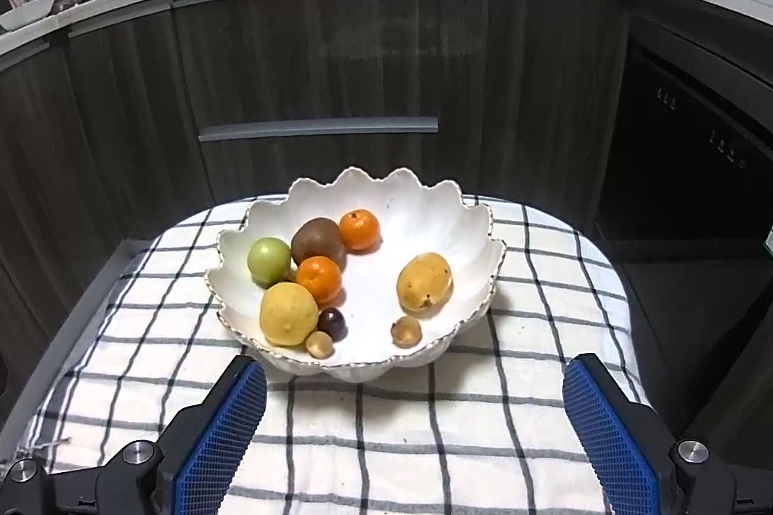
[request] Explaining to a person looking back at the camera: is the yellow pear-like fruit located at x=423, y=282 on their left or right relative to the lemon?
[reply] left
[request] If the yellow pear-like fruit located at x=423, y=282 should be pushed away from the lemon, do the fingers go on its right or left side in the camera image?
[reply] left
